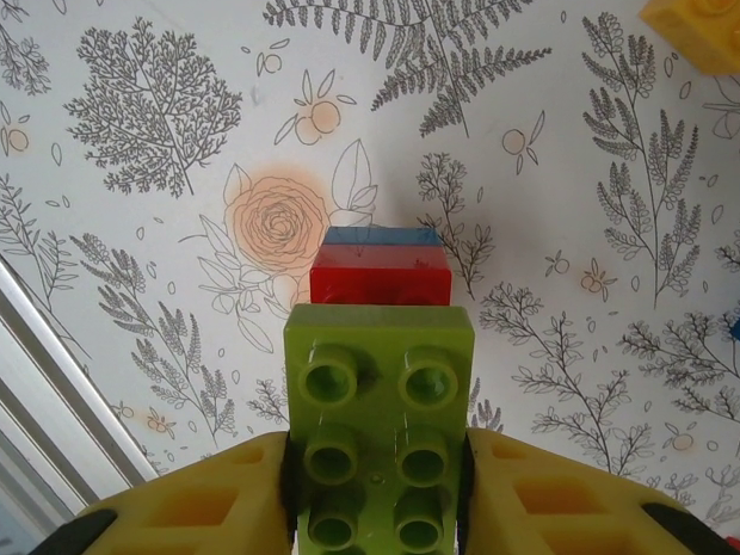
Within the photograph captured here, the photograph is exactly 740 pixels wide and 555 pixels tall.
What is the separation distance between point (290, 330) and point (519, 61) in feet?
0.42

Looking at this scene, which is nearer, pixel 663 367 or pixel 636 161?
pixel 636 161

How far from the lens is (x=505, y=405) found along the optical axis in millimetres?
206

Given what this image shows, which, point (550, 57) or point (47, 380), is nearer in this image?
point (550, 57)

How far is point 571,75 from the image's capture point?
15.5cm

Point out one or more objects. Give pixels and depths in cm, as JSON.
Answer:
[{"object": "red brick", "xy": [380, 282], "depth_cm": 10.2}, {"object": "light green brick", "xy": [378, 386], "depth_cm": 8.1}]

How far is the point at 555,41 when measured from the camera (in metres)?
0.15

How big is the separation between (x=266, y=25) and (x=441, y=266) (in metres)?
0.11

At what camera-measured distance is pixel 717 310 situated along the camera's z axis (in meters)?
0.18

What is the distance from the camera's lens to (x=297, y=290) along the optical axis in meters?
0.19

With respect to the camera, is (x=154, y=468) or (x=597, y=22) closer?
(x=597, y=22)

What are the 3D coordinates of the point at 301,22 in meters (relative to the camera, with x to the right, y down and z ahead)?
(-0.023, -0.084, 0.152)

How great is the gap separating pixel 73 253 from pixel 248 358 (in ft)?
0.27

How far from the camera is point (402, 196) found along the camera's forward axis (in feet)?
0.57

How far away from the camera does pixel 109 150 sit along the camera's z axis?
0.17m

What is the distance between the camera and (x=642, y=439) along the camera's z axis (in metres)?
0.21

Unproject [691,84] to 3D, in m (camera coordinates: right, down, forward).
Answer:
(0.108, -0.065, 0.155)

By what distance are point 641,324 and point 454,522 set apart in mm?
142
